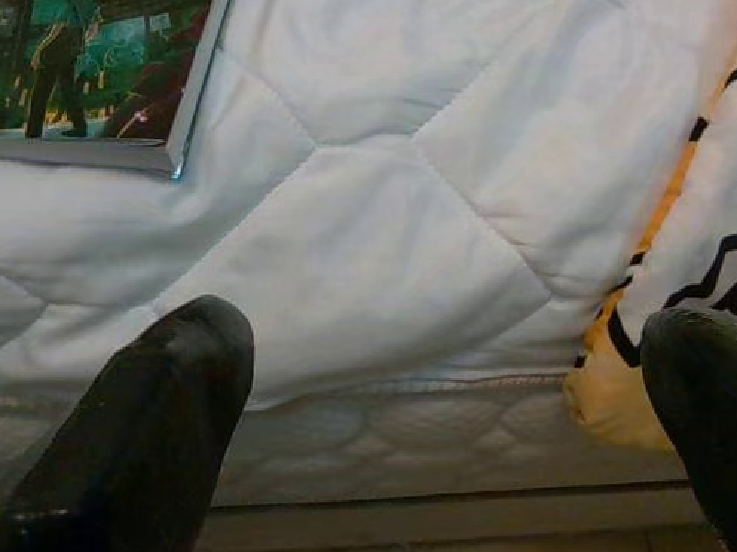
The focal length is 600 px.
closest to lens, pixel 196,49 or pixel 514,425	pixel 196,49
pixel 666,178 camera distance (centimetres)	23
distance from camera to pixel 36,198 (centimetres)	22
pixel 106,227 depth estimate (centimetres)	22
